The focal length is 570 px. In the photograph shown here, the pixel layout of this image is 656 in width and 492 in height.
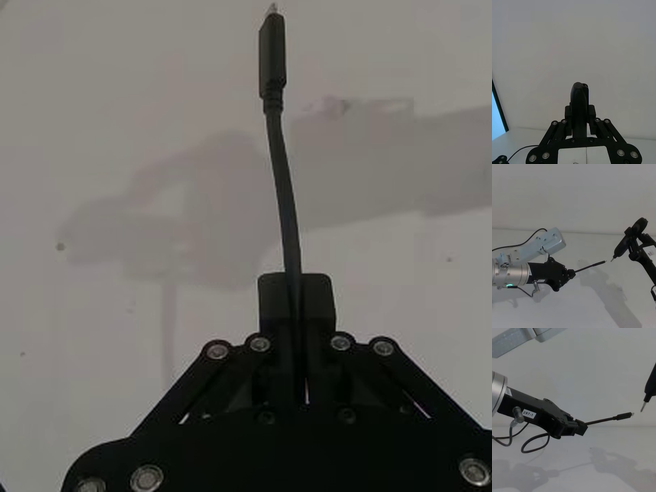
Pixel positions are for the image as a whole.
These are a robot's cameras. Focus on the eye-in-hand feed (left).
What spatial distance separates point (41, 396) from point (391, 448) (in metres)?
0.22

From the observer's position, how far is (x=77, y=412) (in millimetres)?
276

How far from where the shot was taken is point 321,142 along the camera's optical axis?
1.129 feet

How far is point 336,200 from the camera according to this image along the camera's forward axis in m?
0.32

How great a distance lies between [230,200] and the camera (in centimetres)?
33.2

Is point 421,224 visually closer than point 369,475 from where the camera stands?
No

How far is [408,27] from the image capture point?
0.39 m

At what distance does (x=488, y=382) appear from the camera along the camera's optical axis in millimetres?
263

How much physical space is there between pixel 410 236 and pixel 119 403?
0.17m

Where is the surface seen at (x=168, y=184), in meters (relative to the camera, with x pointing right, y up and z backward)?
(-0.046, 0.037, -0.343)

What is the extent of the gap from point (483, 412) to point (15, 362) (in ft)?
0.75

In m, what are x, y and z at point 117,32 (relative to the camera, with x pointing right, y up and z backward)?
(-0.096, 0.161, -0.425)

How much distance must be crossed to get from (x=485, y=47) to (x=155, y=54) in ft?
0.76

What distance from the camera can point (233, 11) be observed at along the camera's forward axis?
0.42 m

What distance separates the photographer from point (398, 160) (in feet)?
1.09

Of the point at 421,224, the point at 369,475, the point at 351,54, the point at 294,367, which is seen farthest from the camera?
the point at 351,54

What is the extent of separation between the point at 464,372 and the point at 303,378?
5.94 inches

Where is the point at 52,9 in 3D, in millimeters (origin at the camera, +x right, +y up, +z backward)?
(-154, 188, -450)

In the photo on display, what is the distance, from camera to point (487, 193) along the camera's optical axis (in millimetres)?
316

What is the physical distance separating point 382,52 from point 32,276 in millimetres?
266

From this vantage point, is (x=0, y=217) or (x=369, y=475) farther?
(x=0, y=217)

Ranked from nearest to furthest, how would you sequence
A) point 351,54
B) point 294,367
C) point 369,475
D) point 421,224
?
1. point 369,475
2. point 294,367
3. point 421,224
4. point 351,54

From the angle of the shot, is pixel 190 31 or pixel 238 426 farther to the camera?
pixel 190 31
